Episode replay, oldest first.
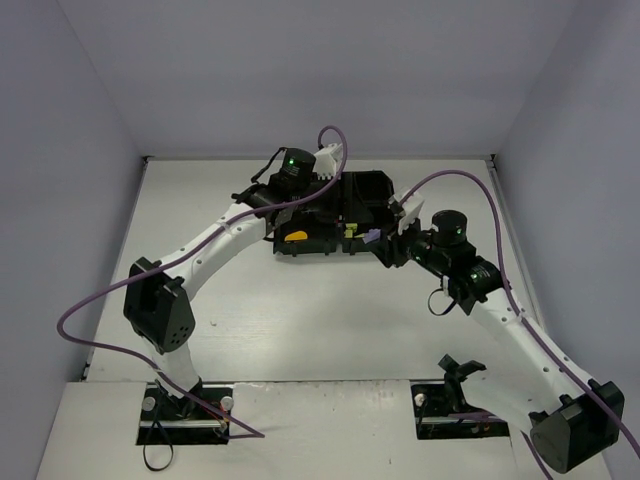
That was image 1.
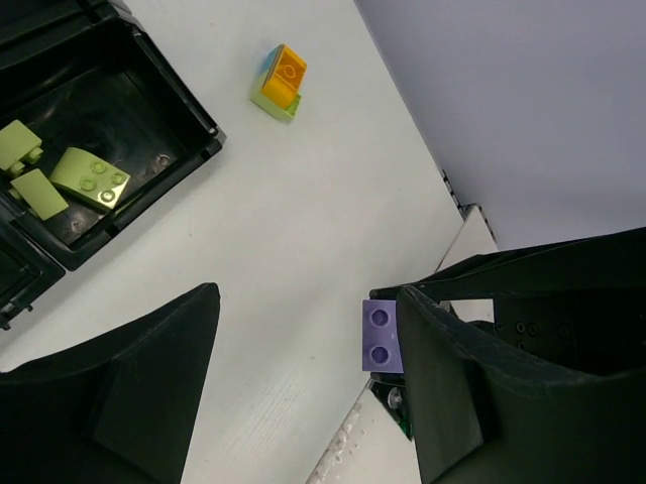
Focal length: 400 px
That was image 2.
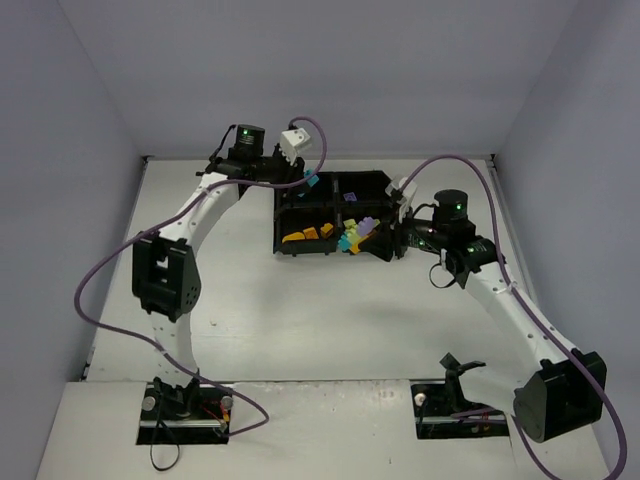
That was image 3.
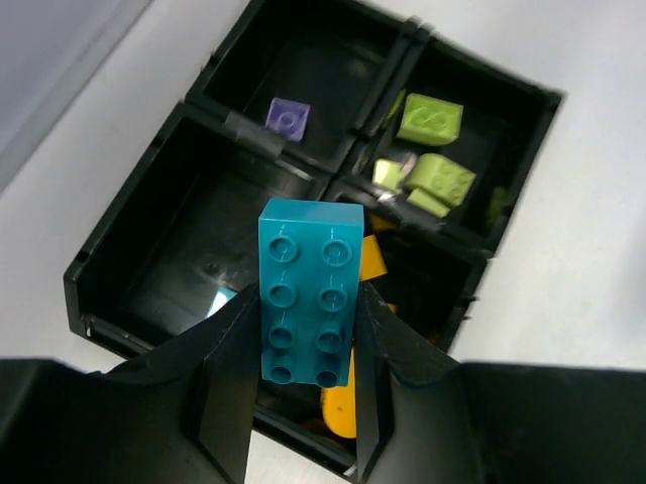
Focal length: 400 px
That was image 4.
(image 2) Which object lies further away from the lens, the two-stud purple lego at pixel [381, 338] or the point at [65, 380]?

The two-stud purple lego at pixel [381, 338]

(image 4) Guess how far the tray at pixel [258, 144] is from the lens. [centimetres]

26.8 centimetres

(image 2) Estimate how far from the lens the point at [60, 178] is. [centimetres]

28.8 centimetres

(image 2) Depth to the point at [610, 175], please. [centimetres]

55.2 centimetres

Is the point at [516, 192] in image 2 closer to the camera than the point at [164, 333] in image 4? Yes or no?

No

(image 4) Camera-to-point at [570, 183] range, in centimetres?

36.2 centimetres

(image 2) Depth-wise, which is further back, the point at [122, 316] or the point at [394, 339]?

The point at [122, 316]

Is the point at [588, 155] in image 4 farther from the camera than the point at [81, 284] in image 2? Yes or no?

Yes

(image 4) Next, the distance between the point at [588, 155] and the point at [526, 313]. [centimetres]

16.5 centimetres

